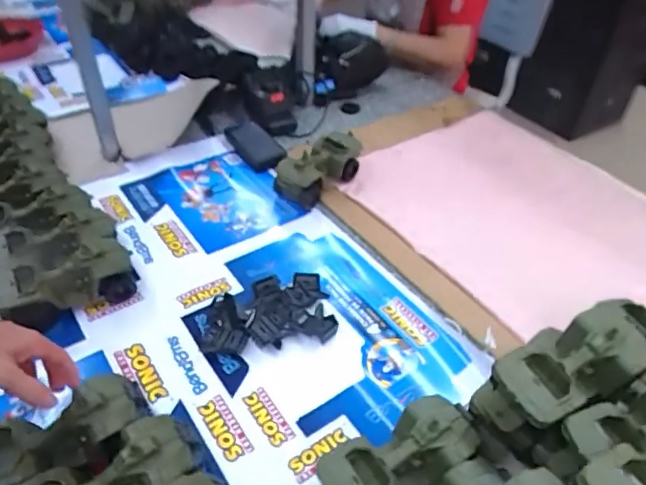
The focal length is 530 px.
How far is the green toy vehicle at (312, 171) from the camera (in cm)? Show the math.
Edge pixels: (279, 195), (357, 139)
True span ≈ 17.6 cm
Apparent span = sqrt((357 - 279)^2 + (195 - 139)^2) = 96 px
Distance = focal length * true span / apparent span = 530 * 17.6 / 96 = 97.2 cm
